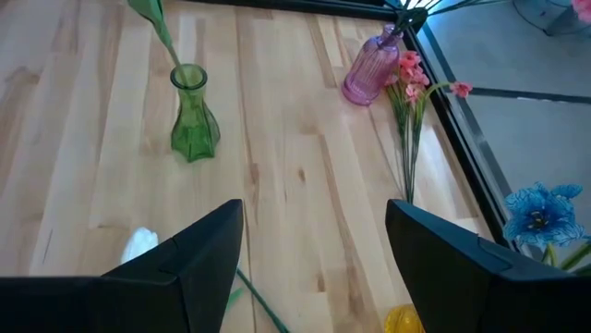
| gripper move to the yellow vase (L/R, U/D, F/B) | Right by 0.11 meters / down by 0.22 meters / forward by 0.16 meters. |
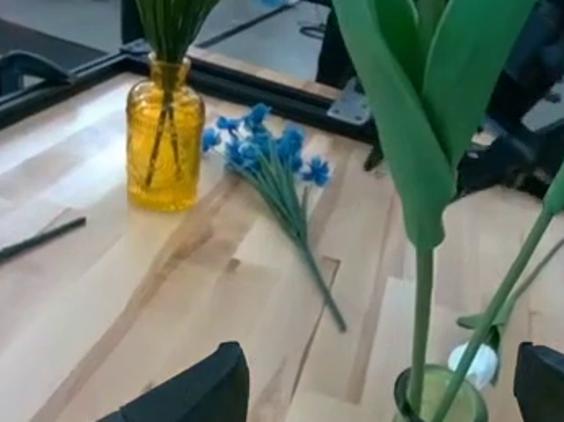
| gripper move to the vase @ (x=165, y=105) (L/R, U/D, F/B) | Left by 0.15 meters / up by 0.04 meters / forward by 0.36 meters. |
